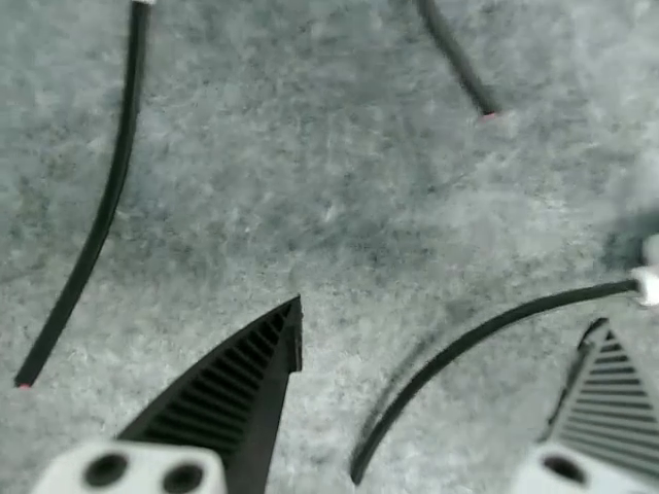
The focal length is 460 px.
the depth at the surface at (174, 55)? A rough figure will do. Answer in a sentence.
The surface at (174, 55) appears at a camera distance of 15 centimetres.

From this vantage point, how far off is the surface at (524, 375)? A rough figure will do. Answer in a sentence.
The camera's distance to the surface at (524, 375) comes out to 16 centimetres.

Which one is closer up, the surface at (331, 92) or the surface at (594, 389)? Answer in a sentence.
Comparing the surface at (331, 92) with the surface at (594, 389), the nearer to the camera is the surface at (594, 389).

What depth would a depth sensor at the camera report for the surface at (314, 173)? A rough figure will do. Answer in a sentence.
In this image, the depth of the surface at (314, 173) is roughly 15 centimetres.

How much is the distance from the surface at (331, 92) to the surface at (524, 375)? A rough figure will do. Answer in a sentence.
From the surface at (331, 92) to the surface at (524, 375) it is 12 centimetres.

Estimate the real-world distance between the surface at (594, 389) and the surface at (174, 55). A rough figure will do. Answer in a sentence.
The surface at (594, 389) and the surface at (174, 55) sit about 15 centimetres from each other.

Would you say the surface at (540, 341) lies more than 30 centimetres from where the camera is? Yes or no?
no

Depth to the surface at (198, 63), please. A rough figure will do. Answer in a sentence.
Looking through the camera, the surface at (198, 63) is about 15 centimetres away.

